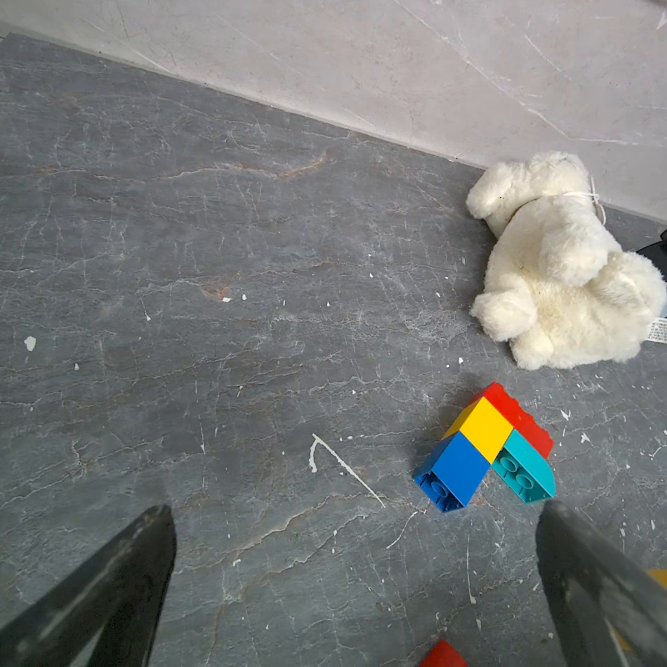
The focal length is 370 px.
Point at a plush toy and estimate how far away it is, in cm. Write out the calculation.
Location: (573, 299)
Endpoints: (482, 175), (612, 359)
Size in pixels = √((612 - 482)² + (359 - 175)²) = 225 px
Real size ≈ 22.2 cm
Distance = focal length · real size / size in pixels = 370 · 22.2 / 225 = 36.5 cm
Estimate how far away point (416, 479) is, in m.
0.28
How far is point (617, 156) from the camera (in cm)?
54.9
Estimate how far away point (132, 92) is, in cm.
40.3
